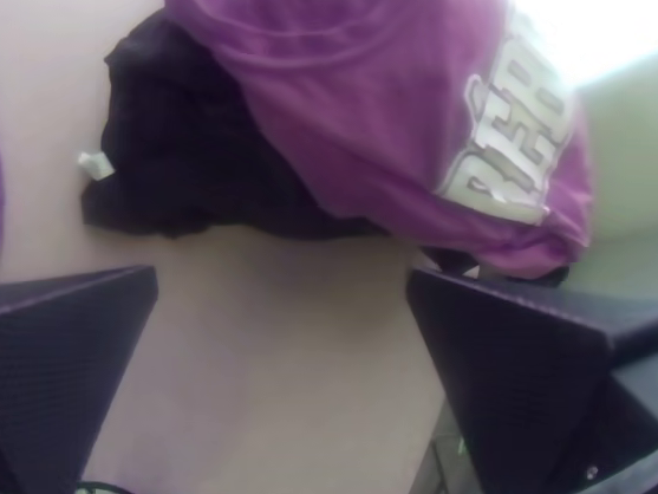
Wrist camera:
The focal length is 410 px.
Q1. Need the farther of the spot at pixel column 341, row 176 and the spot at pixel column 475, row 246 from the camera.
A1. spot at pixel column 475, row 246

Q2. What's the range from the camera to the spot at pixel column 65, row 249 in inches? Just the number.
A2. 10.2

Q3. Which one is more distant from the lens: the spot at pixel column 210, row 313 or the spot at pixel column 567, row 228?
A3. spot at pixel column 210, row 313

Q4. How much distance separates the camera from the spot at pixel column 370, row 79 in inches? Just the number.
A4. 7.4

